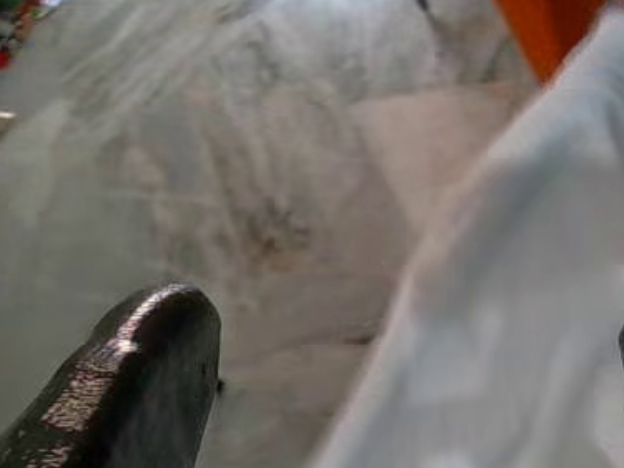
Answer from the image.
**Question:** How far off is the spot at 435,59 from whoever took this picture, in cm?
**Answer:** 129.0cm

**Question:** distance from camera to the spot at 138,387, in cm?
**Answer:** 7.4cm

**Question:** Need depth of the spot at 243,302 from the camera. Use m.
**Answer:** 1.203m

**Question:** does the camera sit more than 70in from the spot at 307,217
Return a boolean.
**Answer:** False

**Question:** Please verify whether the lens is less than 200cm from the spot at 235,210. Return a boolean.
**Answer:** True

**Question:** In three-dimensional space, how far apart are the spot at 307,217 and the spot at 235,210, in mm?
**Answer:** 175mm

